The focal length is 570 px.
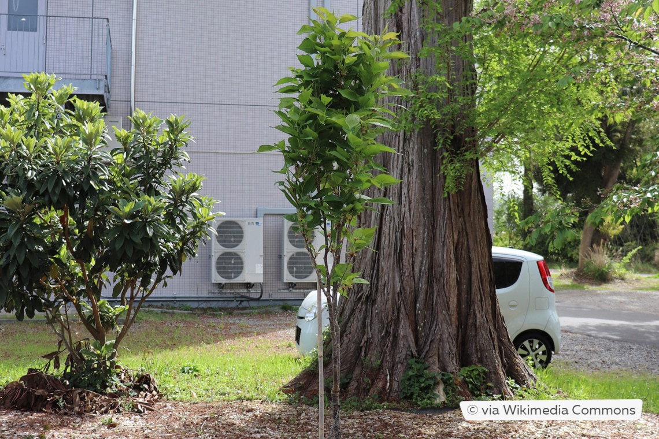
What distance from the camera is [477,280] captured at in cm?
553

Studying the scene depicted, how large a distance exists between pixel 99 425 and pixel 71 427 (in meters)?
0.20

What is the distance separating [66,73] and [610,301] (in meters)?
16.8

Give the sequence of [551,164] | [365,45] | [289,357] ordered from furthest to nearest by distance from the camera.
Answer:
1. [289,357]
2. [551,164]
3. [365,45]

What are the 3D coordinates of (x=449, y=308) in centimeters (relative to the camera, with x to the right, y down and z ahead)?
(112, 83, 535)

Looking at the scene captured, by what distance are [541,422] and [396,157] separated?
2680mm

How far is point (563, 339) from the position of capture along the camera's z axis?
36.1 ft

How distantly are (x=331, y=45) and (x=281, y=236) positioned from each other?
11104 mm

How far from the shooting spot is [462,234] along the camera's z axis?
18.1 feet

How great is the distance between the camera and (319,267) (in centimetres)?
336

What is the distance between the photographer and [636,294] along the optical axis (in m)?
19.8

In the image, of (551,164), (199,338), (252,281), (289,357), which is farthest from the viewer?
(252,281)

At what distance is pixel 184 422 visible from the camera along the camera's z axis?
4625 mm

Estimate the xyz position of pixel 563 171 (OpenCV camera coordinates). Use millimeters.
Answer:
(2201, -449, 5406)

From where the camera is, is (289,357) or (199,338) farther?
(199,338)

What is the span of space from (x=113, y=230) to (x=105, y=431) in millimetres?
1557

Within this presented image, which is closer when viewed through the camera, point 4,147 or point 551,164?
point 4,147

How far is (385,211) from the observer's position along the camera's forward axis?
217 inches

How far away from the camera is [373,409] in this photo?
4895 millimetres

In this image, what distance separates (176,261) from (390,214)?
6.83ft

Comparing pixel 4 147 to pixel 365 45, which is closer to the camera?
pixel 365 45

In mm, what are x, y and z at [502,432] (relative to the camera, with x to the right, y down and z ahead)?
(1366, 1685, 4531)

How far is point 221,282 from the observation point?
43.2 feet
